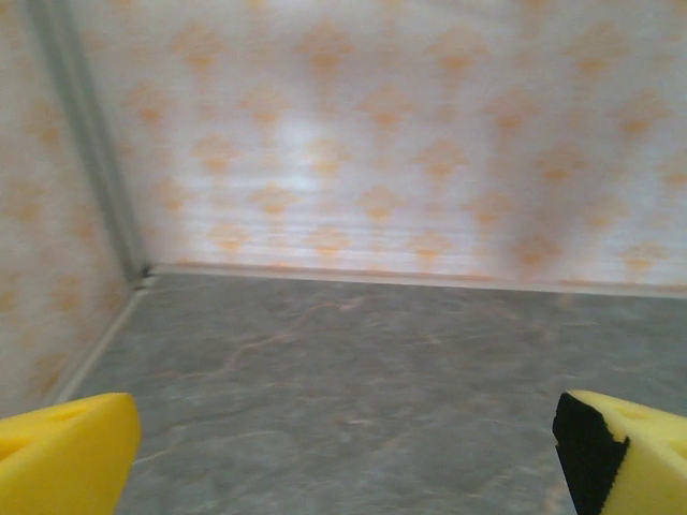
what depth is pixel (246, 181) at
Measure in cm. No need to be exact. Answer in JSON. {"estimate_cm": 56}
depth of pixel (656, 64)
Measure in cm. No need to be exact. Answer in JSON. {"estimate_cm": 44}
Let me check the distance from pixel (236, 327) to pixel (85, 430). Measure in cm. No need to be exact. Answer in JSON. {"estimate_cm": 44}
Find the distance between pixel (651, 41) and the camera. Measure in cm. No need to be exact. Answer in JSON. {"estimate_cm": 43}
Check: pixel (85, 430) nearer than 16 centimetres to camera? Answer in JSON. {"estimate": true}
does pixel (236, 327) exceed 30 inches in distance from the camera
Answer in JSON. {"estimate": false}
